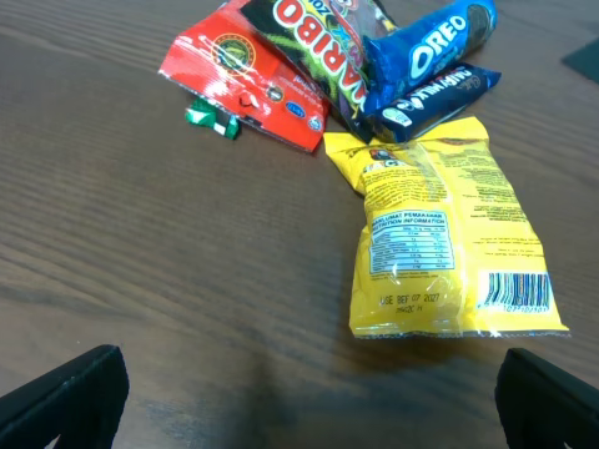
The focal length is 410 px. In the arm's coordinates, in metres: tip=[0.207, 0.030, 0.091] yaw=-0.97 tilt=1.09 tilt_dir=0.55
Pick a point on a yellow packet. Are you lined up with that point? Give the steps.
Yellow packet: pixel (451, 280)
Spot straight below the gripper: (283, 437)
Offset right in the picture: about 0.076 m
Offset up in the picture: about 0.063 m
Picture right, in the arm's axes = (cos(yaw), sin(yaw)) = (cos(-0.97), sin(-0.97)) = (0.565, -0.825)
Picture up, in the arm's axes = (-sin(yaw), cos(yaw)) = (0.825, 0.565)
Move = offset right * picture right + offset up * picture up = 0.076 * (0.565, -0.825) + 0.063 * (0.825, 0.565) = (0.095, -0.027) m
New position = tip + move = (0.207, 0.030) + (0.095, -0.027) = (0.302, 0.003) m
Distance to move = sqrt(0.095^2 + (-0.027)^2) = 0.099 m
Lined up (within 0.02 m)? 0.099 >= 0.02, so no
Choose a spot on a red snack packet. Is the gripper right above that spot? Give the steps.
Red snack packet: pixel (221, 62)
Spot straight below the gripper: (283, 437)
Offset right in the picture: about -0.050 m
Offset up in the picture: about 0.211 m
Picture right, in the arm's axes = (cos(yaw), sin(yaw)) = (cos(-0.97), sin(-0.97)) = (0.565, -0.825)
Picture up, in the arm's axes = (-sin(yaw), cos(yaw)) = (0.825, 0.565)
Move = offset right * picture right + offset up * picture up = -0.050 * (0.565, -0.825) + 0.211 * (0.825, 0.565) = (0.146, 0.160) m
New position = tip + move = (0.207, 0.030) + (0.146, 0.160) = (0.353, 0.190) m
Distance to move = sqrt(0.146^2 + 0.160^2) = 0.217 m
Lined up (within 0.02 m)? 0.217 >= 0.02, so no
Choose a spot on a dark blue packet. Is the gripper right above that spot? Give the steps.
Dark blue packet: pixel (428, 106)
Spot straight below the gripper: (283, 437)
Offset right in the picture: about 0.092 m
Offset up in the picture: about 0.205 m
Picture right, in the arm's axes = (cos(yaw), sin(yaw)) = (cos(-0.97), sin(-0.97)) = (0.565, -0.825)
Picture up, in the arm's axes = (-sin(yaw), cos(yaw)) = (0.825, 0.565)
Move = offset right * picture right + offset up * picture up = 0.092 * (0.565, -0.825) + 0.205 * (0.825, 0.565) = (0.221, 0.040) m
New position = tip + move = (0.207, 0.030) + (0.221, 0.040) = (0.428, 0.070) m
Distance to move = sqrt(0.221^2 + 0.040^2) = 0.225 m
Lined up (within 0.02 m)? 0.225 >= 0.02, so no
